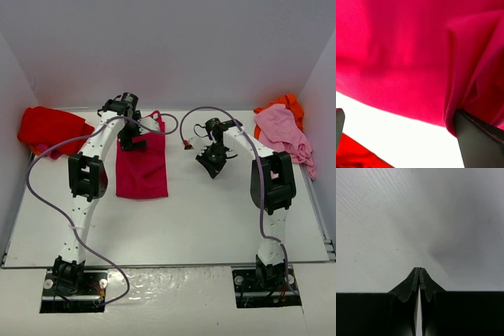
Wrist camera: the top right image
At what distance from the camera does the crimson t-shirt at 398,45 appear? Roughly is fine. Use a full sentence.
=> Relative to the camera, the crimson t-shirt at 398,45 sits at a depth of 17 cm.
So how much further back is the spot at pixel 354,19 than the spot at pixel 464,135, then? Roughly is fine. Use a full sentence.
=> Taking the spot at pixel 464,135 as the reference, the spot at pixel 354,19 is farther away by 4 cm.
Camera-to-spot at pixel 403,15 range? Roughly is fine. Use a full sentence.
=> The distance between the lens and the spot at pixel 403,15 is 15 cm.
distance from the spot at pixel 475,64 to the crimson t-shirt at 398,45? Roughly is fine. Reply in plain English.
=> Straight-line distance, the spot at pixel 475,64 to the crimson t-shirt at 398,45: 7 cm.
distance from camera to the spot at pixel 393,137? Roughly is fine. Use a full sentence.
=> The spot at pixel 393,137 lies at roughly 26 cm from the camera.
